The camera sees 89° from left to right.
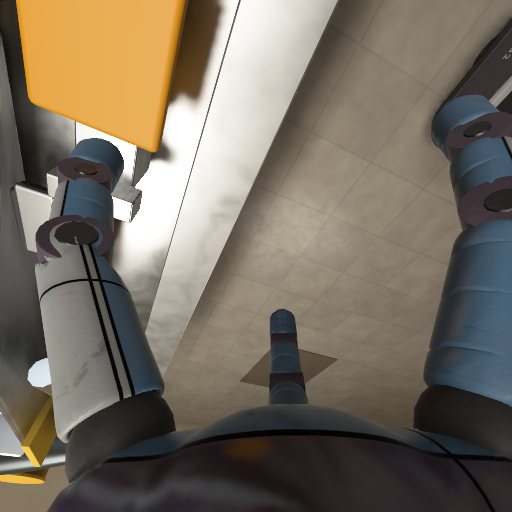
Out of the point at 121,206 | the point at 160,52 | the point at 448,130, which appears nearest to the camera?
the point at 448,130

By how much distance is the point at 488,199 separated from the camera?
6.3cm

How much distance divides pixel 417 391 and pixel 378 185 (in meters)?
2.54

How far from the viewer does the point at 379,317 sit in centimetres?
186.0

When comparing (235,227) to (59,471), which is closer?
(235,227)

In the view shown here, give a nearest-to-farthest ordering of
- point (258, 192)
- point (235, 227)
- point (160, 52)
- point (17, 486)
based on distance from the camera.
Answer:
point (160, 52) < point (258, 192) < point (235, 227) < point (17, 486)

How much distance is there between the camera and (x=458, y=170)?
0.255 feet

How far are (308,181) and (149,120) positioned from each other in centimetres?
107.4

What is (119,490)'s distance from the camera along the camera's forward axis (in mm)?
35

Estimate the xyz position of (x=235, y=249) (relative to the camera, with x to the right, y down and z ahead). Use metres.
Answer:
(-0.115, -0.036, 1.465)

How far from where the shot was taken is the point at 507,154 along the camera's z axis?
0.07 meters

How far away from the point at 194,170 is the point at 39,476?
47.07 inches

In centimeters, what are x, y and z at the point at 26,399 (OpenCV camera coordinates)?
(-44.1, 27.5, 50.2)

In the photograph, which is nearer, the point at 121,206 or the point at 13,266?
the point at 121,206

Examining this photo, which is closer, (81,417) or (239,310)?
(81,417)

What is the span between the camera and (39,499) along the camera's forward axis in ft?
8.55

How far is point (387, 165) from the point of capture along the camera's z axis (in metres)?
1.13

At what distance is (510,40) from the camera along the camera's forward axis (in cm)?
75.6

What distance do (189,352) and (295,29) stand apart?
237.6 centimetres

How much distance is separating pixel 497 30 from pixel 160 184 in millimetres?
1208

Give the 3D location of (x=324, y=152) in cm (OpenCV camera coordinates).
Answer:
(28.8, -43.5, 109.8)

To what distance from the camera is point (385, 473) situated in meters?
0.03

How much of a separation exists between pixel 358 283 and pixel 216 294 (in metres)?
0.91
